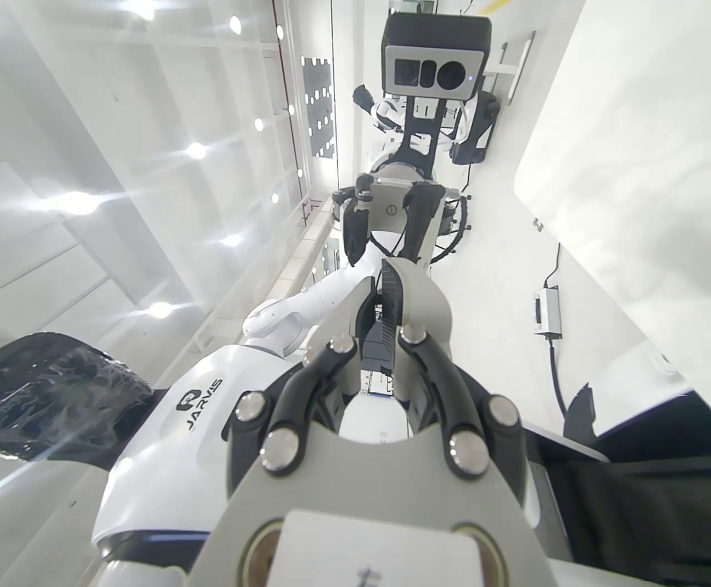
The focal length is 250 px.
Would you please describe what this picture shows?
A gripper's jaws are seen up close in a bright white room, with white and black robotic equipment around and beyond them.

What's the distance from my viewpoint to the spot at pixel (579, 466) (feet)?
approximately 1.9ft

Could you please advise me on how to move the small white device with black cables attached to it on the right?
Lift it gently by its body and avoid pulling on the cables.

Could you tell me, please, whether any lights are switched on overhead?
Yes, several are on.

